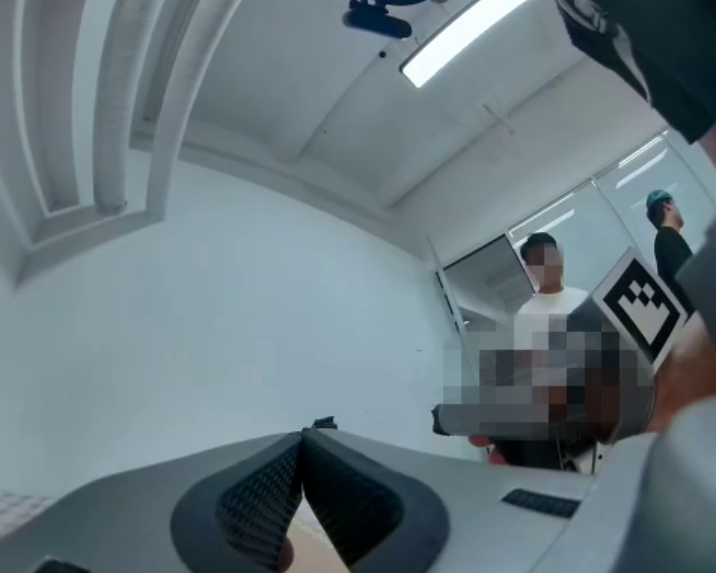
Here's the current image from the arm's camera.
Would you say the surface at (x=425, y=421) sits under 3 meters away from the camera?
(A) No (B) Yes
(B)
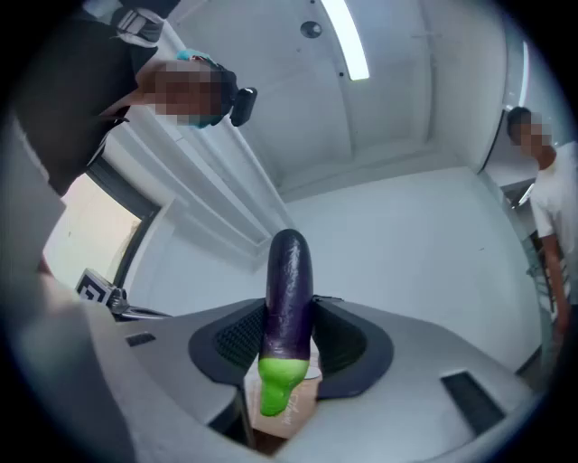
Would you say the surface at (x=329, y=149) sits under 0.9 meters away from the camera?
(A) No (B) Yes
(A)
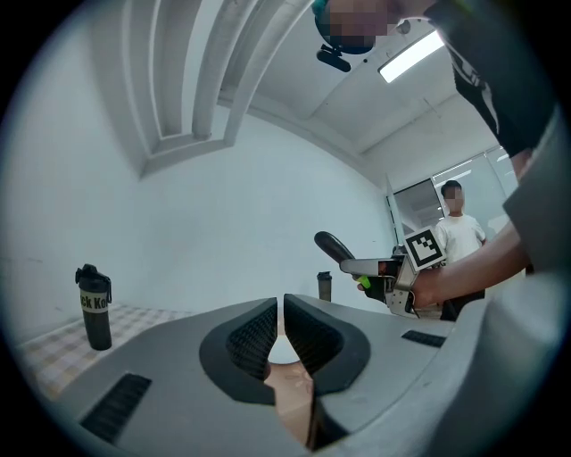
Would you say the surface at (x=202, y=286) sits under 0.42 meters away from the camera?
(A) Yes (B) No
(B)
